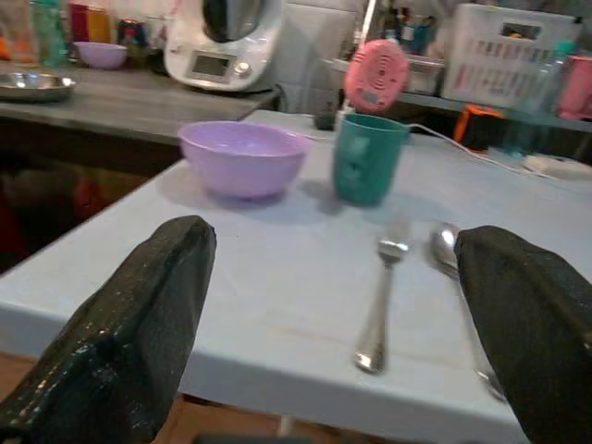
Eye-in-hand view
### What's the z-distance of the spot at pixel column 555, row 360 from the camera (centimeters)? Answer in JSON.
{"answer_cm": 6.4}

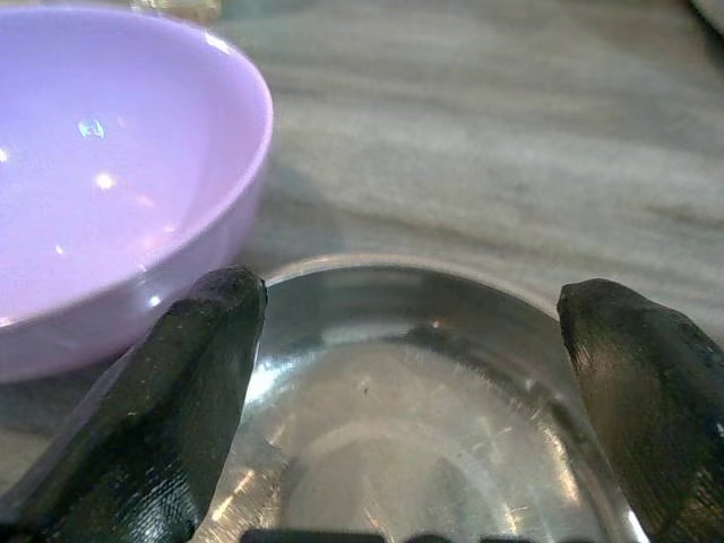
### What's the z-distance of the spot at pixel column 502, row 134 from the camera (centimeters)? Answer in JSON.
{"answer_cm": 23.3}

